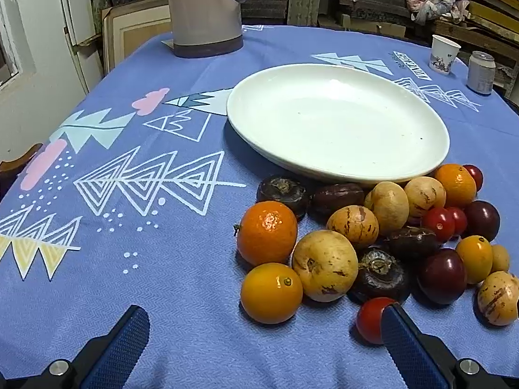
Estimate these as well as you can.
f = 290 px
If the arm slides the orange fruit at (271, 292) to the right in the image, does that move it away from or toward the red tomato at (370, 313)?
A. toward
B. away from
A
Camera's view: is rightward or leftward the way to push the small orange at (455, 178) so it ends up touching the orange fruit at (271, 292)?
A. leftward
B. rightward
A
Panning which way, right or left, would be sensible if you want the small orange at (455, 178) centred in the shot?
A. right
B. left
A
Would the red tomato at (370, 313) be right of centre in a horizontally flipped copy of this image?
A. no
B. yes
A
